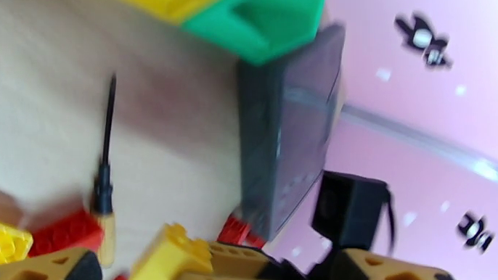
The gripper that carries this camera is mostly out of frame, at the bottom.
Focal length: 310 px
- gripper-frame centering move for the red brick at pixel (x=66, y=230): 0.112 meters to the left, 0.081 meters down
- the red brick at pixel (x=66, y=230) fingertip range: 0.160 meters
